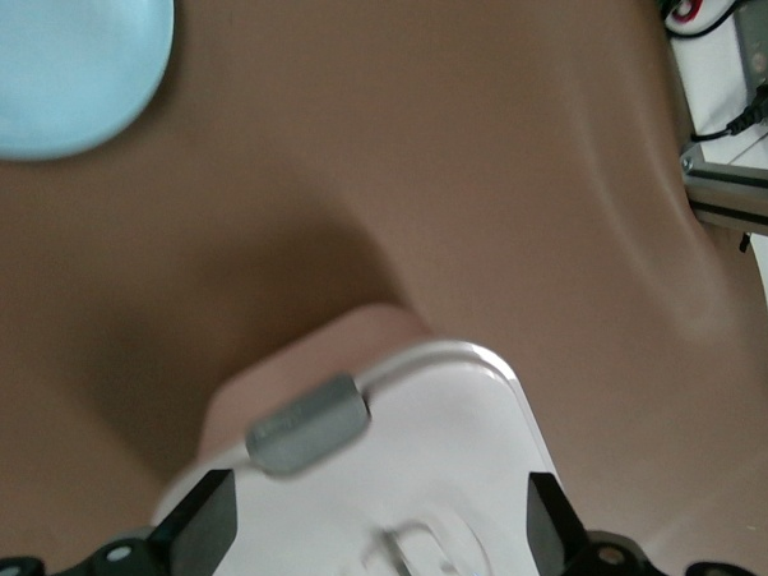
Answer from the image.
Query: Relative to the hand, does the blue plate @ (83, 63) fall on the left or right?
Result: left
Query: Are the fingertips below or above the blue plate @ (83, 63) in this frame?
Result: below
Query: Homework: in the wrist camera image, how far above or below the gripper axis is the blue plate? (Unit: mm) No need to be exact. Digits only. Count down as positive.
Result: -199
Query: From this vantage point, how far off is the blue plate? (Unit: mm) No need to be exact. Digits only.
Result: 294
